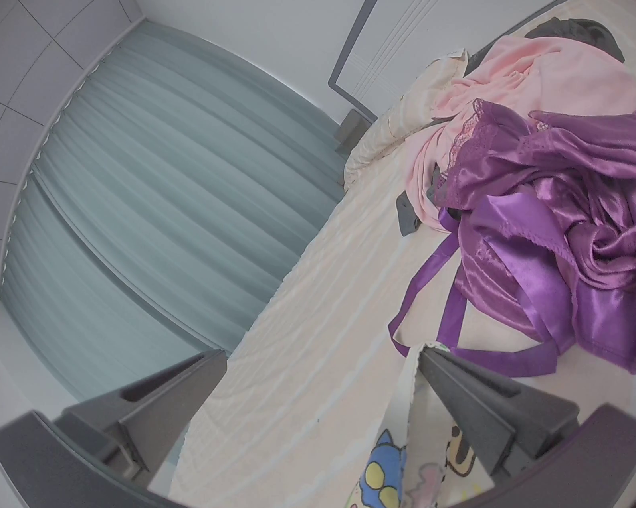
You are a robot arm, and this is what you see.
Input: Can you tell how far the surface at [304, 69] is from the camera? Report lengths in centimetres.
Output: Roughly 99.1 centimetres.
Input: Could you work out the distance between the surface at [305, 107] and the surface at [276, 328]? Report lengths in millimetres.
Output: 1430 millimetres or so.
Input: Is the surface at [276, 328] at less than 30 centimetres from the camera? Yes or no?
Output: no
